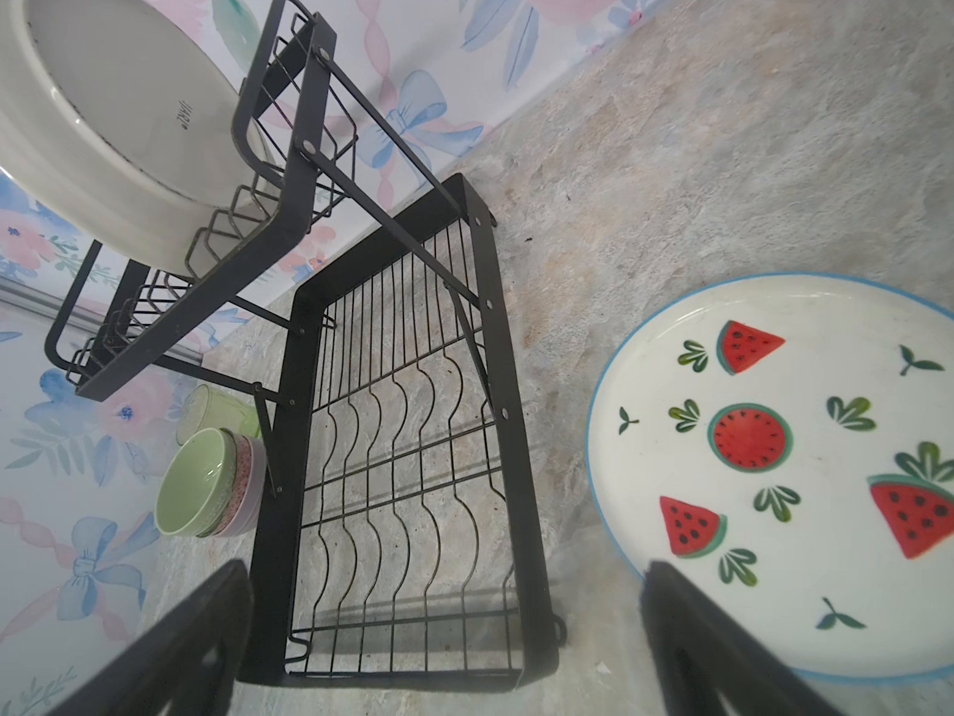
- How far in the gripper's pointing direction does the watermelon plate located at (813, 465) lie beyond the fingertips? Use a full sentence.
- The gripper's remaining advance to be level with the watermelon plate located at (813, 465) is 11.2 cm.
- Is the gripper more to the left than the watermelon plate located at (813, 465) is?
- Yes.
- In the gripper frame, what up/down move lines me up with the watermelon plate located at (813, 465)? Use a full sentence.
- The up/down offset of the watermelon plate located at (813, 465) from the tool axis, in gripper coordinates, is 6.9 cm down.
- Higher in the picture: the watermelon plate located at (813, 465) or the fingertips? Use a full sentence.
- In the picture, the watermelon plate located at (813, 465) appears higher than the fingertips.
